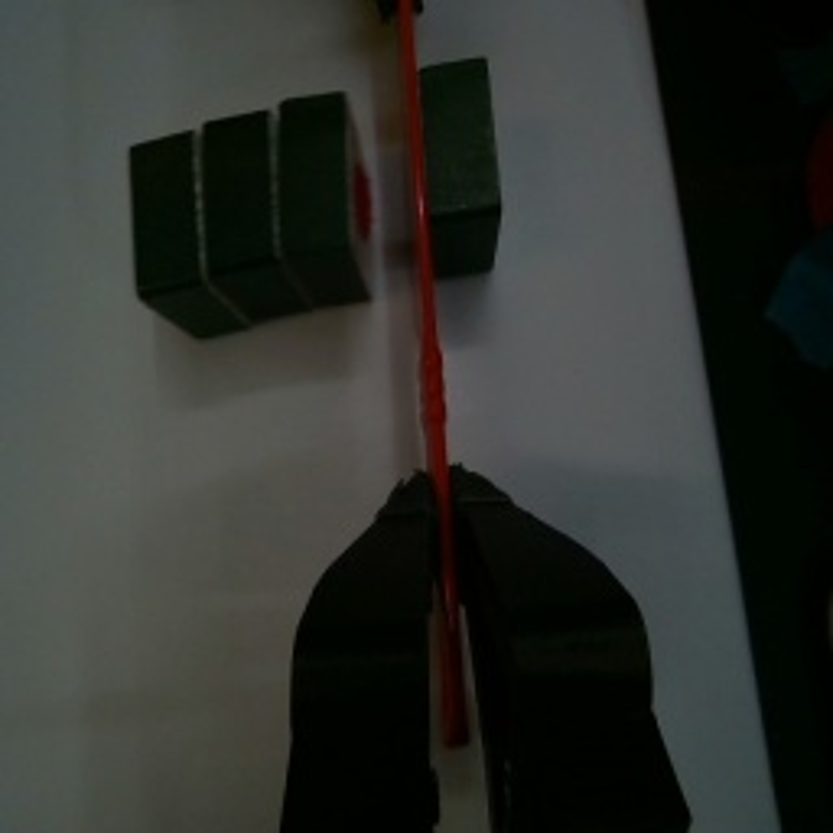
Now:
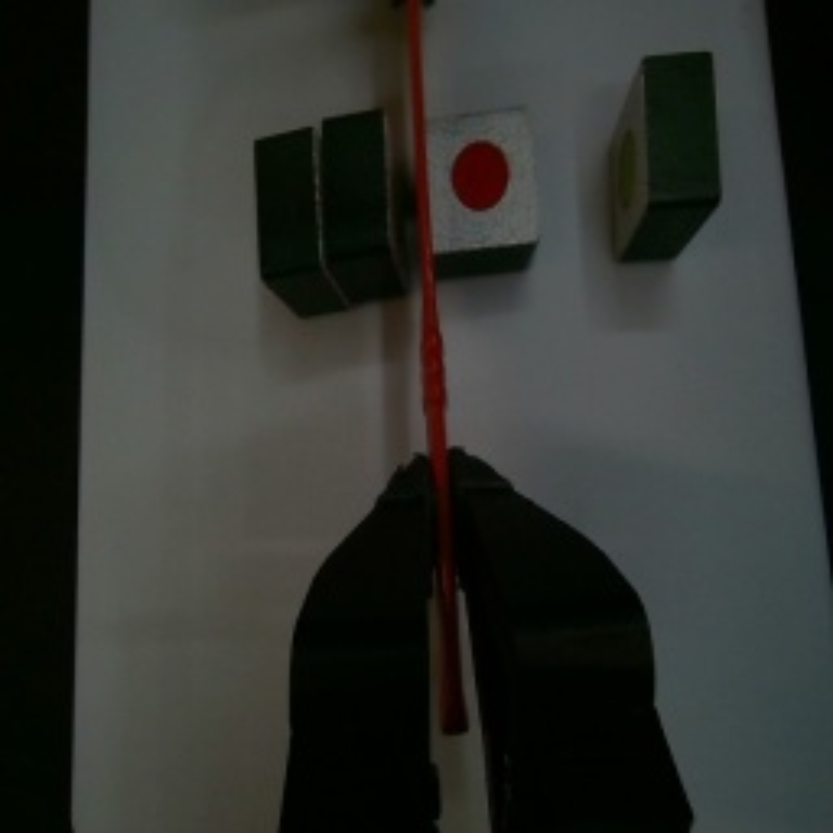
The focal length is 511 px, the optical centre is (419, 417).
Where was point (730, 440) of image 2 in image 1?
[614, 444]
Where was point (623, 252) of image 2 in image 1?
moved
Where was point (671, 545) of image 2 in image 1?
hidden
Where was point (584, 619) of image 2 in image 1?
on the gripper
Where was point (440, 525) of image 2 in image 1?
on the gripper
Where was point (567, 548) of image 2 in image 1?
on the gripper
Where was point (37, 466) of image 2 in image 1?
out of view
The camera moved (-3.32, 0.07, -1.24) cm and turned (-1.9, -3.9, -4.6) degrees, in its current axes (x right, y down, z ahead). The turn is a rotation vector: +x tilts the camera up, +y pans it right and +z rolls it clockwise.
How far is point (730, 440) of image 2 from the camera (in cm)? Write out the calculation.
Match in image 1: (614, 444)
Lens distortion: small
With the camera's turn undone = (614, 444) rotated by (1.9, 3.9, 4.6) degrees = (652, 445)
Shift in x = 652 - 730 = -78 px
Pixels from centre = 652 - 419 = 233 px
Depth = (focal length × move right - pixels from centre × move ahead) / shift = (511 × (-3.32) - 233 × (-1.24)) / (-78) = (-1696.52 - (-288.92)) / (-78) = -1407.6 / (-78) = 18.0 cm
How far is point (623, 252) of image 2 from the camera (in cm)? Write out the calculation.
Match in image 1: it moved, so can't triangulate
Depth ≈ 17.5 cm
